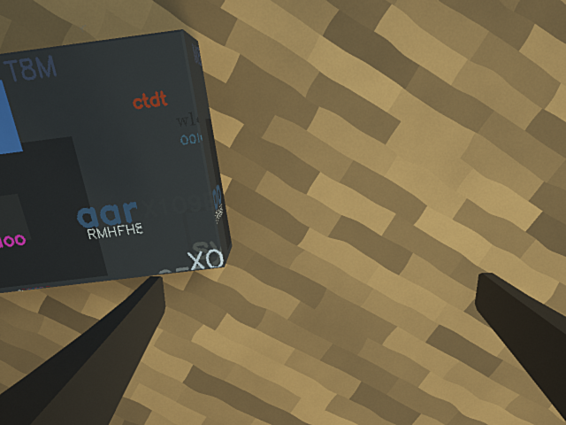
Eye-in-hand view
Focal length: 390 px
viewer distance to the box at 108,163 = 13.9 centimetres
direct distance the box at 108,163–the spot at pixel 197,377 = 11.5 centimetres
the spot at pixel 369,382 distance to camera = 19.4 centimetres
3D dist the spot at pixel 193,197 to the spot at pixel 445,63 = 11.2 centimetres
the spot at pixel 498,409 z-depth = 19.8 centimetres
